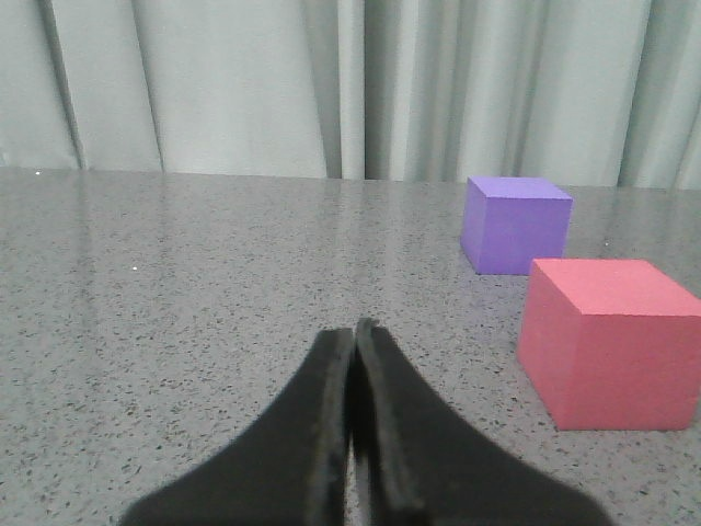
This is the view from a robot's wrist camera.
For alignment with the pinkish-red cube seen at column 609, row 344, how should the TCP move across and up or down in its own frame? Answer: 4.3 inches right; 1.9 inches down
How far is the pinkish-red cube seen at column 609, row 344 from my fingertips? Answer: 6.2 inches
